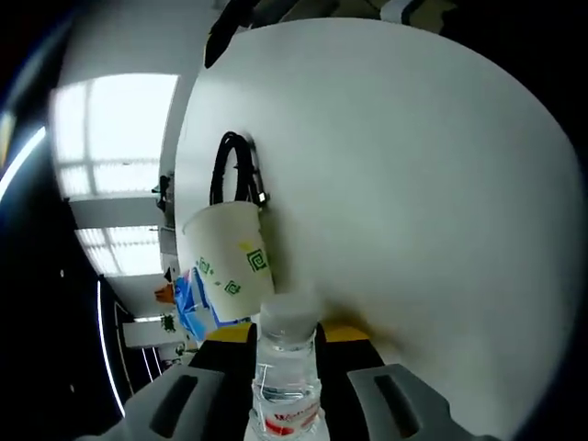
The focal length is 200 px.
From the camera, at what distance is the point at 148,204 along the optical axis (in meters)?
2.304

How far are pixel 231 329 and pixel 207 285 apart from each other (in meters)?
0.054

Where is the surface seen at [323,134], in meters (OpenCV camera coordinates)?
(0.023, -0.070, 0.126)

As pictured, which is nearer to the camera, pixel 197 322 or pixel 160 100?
pixel 197 322

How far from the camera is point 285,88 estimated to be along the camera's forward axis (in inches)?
6.34

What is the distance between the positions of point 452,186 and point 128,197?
10.292ft

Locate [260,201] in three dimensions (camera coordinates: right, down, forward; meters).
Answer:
(-0.029, -0.028, 0.182)

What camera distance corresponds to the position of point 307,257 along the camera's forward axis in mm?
143

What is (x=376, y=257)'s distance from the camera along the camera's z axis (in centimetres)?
10.0

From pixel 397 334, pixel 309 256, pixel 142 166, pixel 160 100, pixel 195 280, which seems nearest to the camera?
pixel 397 334

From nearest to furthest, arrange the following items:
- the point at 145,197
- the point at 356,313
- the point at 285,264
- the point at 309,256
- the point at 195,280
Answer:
the point at 356,313 → the point at 309,256 → the point at 285,264 → the point at 195,280 → the point at 145,197

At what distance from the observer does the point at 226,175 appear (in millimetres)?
274

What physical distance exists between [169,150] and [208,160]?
2175 mm

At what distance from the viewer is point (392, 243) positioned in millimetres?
92

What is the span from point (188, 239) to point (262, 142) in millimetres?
125

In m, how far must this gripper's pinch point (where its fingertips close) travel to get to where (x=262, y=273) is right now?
0.035

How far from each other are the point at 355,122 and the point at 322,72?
0.222 ft

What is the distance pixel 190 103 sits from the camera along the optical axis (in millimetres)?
978

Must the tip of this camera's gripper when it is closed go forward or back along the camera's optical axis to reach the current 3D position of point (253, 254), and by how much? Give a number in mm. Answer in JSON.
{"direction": "forward", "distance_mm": 21}

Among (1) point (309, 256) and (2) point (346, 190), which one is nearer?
(2) point (346, 190)

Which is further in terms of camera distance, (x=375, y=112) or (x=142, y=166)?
(x=142, y=166)

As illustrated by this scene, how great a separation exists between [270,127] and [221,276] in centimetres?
15.2

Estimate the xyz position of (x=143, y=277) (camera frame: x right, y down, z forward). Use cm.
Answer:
(-339.4, 105.3, 342.1)

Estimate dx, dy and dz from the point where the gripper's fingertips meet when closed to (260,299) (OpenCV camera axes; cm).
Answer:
(-2.1, 0.1, 1.6)

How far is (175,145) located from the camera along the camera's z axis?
1.889 metres

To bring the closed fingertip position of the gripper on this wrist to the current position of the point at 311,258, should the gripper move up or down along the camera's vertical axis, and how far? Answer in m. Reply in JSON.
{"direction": "up", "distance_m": 0.031}

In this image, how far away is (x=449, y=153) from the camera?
64 millimetres
